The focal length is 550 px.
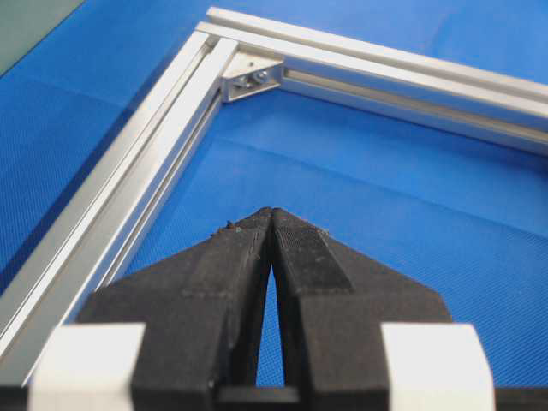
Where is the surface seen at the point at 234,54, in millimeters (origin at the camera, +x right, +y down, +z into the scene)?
(-19, -92, 338)

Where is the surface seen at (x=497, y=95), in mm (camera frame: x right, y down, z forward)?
(128, -58, 298)

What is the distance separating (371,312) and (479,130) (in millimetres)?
269

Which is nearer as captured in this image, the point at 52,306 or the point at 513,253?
the point at 52,306

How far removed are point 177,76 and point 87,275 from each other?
0.141m

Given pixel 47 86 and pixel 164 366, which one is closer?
pixel 164 366

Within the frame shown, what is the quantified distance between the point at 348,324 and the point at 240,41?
29.5 cm

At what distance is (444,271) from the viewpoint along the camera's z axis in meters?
0.261

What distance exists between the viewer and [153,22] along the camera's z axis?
0.390 metres

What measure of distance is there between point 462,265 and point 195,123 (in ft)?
0.518

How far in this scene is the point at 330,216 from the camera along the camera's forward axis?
27.8 cm

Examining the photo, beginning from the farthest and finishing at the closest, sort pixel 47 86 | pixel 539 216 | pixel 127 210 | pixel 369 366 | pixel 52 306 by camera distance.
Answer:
pixel 47 86
pixel 539 216
pixel 127 210
pixel 52 306
pixel 369 366

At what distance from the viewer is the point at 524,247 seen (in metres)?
0.272

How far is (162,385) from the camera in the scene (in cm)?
6.1

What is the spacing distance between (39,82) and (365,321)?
1.068ft

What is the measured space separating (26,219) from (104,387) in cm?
23.7

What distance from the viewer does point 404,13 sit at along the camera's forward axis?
40.7cm

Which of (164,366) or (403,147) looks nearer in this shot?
(164,366)

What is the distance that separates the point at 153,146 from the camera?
28.1 centimetres

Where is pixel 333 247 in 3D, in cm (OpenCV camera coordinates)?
(1.3, 0.9, 10.5)

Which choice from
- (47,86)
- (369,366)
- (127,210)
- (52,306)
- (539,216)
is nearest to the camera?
(369,366)

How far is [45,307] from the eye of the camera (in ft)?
0.734

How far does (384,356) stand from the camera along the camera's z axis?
64 millimetres
